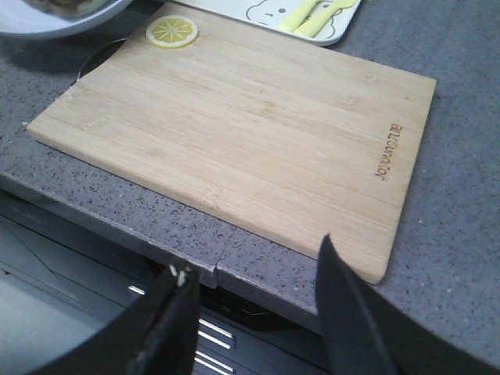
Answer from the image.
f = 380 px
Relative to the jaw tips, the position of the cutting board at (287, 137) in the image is higher.
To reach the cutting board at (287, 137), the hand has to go right.
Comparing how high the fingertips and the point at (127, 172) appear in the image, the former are lower.
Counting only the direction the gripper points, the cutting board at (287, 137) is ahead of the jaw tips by 9.5in.
